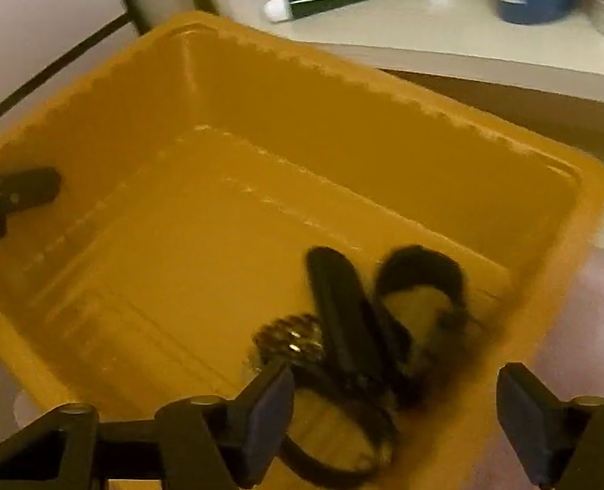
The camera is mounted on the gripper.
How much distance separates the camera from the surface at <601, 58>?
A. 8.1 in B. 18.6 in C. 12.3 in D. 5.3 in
A. 8.1 in
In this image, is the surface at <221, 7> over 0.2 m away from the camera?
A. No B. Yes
B. Yes
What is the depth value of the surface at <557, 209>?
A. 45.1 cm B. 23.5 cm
B. 23.5 cm
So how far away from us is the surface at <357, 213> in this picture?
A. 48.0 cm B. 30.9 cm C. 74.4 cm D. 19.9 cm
B. 30.9 cm
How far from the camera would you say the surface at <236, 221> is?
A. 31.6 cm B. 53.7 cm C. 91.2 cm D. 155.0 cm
A. 31.6 cm
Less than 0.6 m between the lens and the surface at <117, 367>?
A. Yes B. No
A. Yes
